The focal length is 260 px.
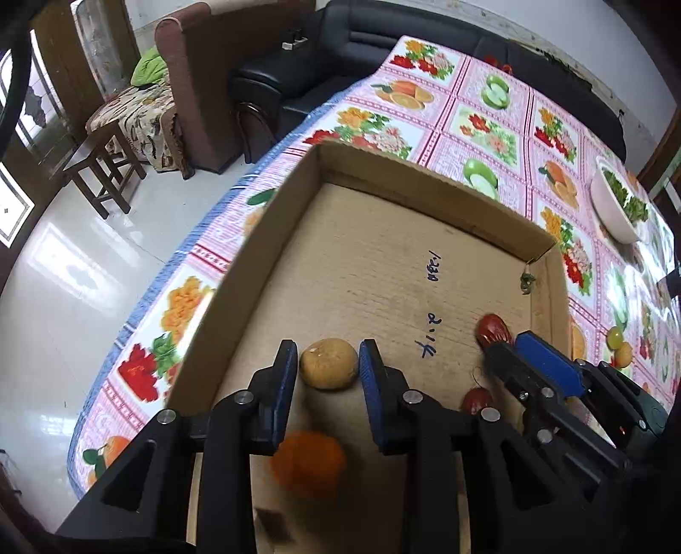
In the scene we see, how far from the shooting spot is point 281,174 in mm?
201

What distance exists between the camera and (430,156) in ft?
0.730

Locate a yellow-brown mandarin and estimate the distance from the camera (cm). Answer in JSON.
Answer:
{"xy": [329, 362], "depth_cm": 11.0}

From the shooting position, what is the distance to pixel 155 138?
42.25 inches

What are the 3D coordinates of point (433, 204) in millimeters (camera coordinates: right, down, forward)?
(77, -55, 175)

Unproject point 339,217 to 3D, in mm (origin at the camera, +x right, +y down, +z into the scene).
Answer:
(8, -43, 180)

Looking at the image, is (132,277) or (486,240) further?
(132,277)

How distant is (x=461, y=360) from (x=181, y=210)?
140.3cm

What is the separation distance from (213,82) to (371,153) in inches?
45.05

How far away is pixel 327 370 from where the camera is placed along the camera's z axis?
0.111m

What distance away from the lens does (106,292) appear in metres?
0.988

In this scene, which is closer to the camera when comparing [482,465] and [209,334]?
[482,465]

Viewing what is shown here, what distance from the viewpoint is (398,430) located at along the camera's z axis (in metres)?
0.068

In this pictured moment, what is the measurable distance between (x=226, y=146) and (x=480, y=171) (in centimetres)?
130.9

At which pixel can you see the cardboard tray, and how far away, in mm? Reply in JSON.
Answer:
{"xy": [383, 264], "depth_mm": 166}

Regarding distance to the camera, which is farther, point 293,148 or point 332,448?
point 293,148

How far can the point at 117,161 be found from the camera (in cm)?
123.1

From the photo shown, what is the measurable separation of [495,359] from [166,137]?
1526 mm

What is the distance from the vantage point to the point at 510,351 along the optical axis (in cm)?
10.7
